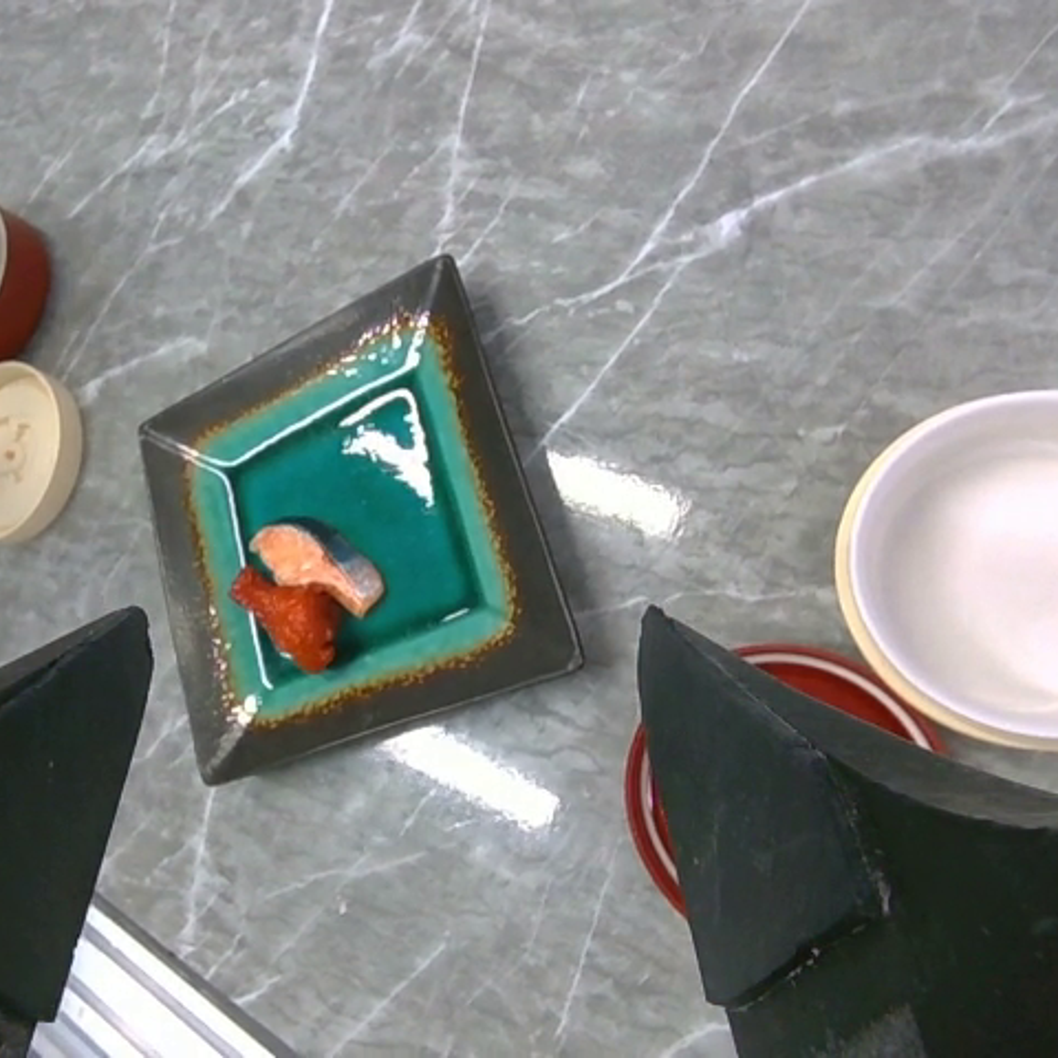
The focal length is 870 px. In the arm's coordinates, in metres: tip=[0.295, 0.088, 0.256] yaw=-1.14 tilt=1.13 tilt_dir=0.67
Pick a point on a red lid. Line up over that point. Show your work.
Red lid: at (812, 671)
Spot straight below the gripper: (674, 670)
Error right in the image ≈ 0.054 m
Error up in the image ≈ -0.002 m
Image right, in the arm's axes = (cos(yaw), sin(yaw)) = (cos(-1.14), sin(-1.14)) = (0.418, -0.909)
Image up, in the arm's axes = (-sin(yaw), cos(yaw)) = (0.909, 0.418)
Move = error right * image right + error up * image up = 0.054 * (0.418, -0.909) + (-0.002) * (0.909, 0.418) = (0.021, -0.050) m
Target = tip + move = (0.295, 0.088) + (0.021, -0.050) = (0.316, 0.038) m
Distance to move = sqrt(0.021^2 + (-0.050)^2) = 0.054 m
Lined up already (within 0.02 m)? 0.054 >= 0.02, so no
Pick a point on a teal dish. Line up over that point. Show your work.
Teal dish: at (366, 428)
Spot straight below the gripper: (674, 670)
Error right in the image ≈ -0.142 m
Error up in the image ≈ 0.120 m
Image right, in the arm's axes = (cos(yaw), sin(yaw)) = (cos(-1.14), sin(-1.14)) = (0.418, -0.909)
Image up, in the arm's axes = (-sin(yaw), cos(yaw)) = (0.909, 0.418)
Move = error right * image right + error up * image up = -0.142 * (0.418, -0.909) + 0.120 * (0.909, 0.418) = (0.050, 0.179) m
Target = tip + move = (0.295, 0.088) + (0.050, 0.179) = (0.345, 0.267) m
Distance to move = sqrt(0.050^2 + 0.179^2) = 0.186 m
Lined up already (within 0.02 m)? 0.186 >= 0.02, so no
